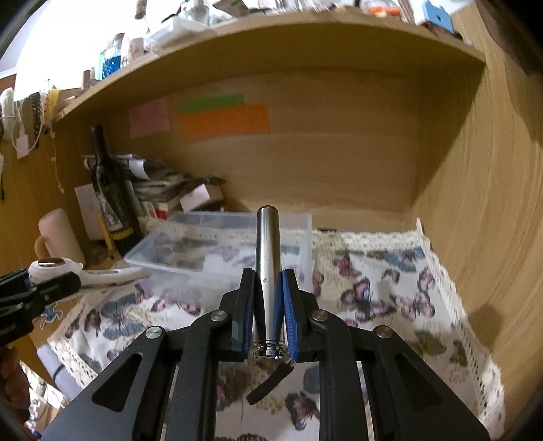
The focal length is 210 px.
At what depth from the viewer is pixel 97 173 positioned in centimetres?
30.9

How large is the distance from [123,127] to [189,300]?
51.7cm

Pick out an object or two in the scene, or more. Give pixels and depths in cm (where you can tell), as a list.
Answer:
- wooden side wall [475, 204]
- box [220, 244]: 41.0 cm
- silver metal cylinder [268, 254]: 12.4 cm

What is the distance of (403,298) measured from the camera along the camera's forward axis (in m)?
0.244

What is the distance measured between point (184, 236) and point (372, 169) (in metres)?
0.410

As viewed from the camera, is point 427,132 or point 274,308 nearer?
point 274,308

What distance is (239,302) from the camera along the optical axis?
3.42 inches

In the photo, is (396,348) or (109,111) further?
(109,111)

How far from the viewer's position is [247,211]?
0.488 metres

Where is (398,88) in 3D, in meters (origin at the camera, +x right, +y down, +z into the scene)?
(0.255, -0.264, 0.277)

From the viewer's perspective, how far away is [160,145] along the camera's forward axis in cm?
45.3

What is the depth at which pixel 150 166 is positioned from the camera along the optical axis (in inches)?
15.51

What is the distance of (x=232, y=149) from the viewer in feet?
1.400

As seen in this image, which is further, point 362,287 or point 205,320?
point 362,287

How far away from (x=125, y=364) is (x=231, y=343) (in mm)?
41

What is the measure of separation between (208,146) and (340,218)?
333mm

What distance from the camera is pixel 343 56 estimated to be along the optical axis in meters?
0.224

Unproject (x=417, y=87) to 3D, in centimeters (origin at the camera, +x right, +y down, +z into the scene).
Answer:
(29.6, -26.9, 26.1)
